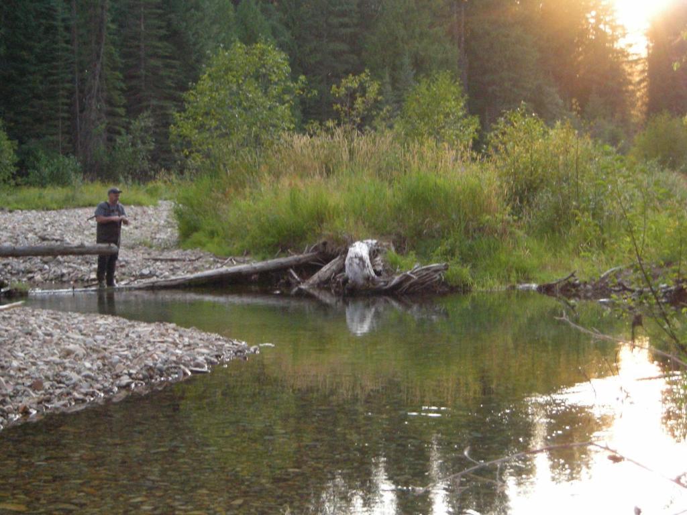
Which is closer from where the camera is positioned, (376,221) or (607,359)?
(607,359)

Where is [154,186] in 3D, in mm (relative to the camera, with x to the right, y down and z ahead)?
(-7603, -2849, 39344)

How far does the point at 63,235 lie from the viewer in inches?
858

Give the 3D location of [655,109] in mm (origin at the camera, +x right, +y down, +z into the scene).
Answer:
(19212, -9120, 60250)

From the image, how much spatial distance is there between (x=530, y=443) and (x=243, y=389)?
9.28ft

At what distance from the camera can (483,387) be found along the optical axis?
849 centimetres

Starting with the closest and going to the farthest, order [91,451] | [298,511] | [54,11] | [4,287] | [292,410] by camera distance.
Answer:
[298,511] < [91,451] < [292,410] < [4,287] < [54,11]

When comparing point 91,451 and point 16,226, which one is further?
point 16,226

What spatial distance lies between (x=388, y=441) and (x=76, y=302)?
352 inches

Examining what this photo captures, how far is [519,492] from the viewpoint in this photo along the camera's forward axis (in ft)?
18.1

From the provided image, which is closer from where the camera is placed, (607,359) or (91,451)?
(91,451)

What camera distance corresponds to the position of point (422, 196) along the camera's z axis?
58.0 ft

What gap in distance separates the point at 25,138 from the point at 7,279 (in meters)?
34.7

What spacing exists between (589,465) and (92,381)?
4.25m

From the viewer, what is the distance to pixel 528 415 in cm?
734

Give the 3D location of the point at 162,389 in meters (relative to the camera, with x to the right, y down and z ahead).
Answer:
(-1.55, 1.13, 8.36)

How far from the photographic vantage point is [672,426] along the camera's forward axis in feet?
22.7

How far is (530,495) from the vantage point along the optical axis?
18.0ft

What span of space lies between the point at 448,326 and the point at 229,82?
1738 cm

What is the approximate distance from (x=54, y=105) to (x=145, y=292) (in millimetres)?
37507

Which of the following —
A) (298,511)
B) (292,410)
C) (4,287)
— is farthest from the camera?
(4,287)

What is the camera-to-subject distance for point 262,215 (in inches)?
736

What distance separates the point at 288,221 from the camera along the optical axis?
18078mm
